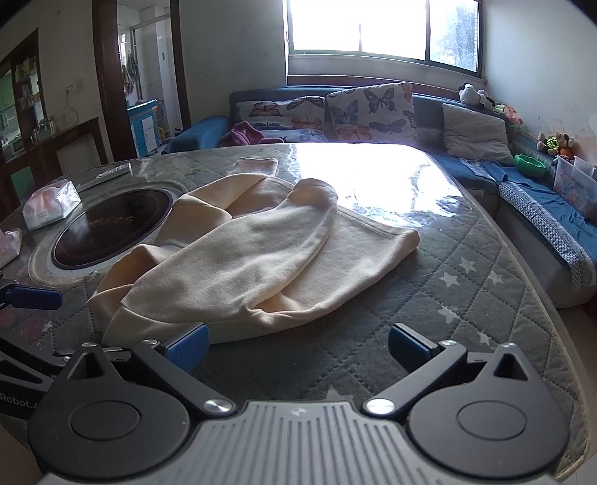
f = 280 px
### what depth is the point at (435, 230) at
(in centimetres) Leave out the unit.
32.0

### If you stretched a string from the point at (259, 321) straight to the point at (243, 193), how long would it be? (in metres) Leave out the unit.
0.210

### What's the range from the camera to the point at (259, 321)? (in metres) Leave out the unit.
0.204

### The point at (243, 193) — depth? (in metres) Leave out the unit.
0.357

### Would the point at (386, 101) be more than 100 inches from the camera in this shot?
No

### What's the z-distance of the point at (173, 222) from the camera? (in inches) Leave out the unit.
11.0

